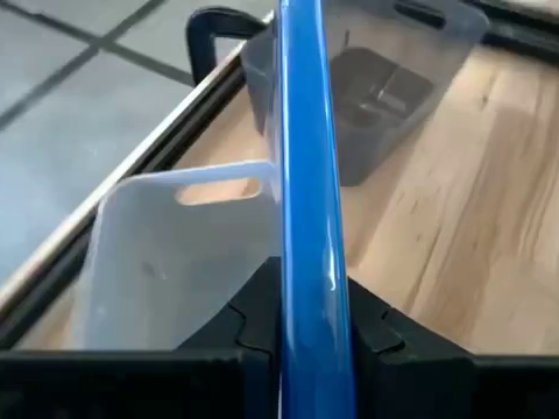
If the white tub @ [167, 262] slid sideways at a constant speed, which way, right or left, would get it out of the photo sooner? left
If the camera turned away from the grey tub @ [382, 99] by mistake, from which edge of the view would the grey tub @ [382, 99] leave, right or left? right
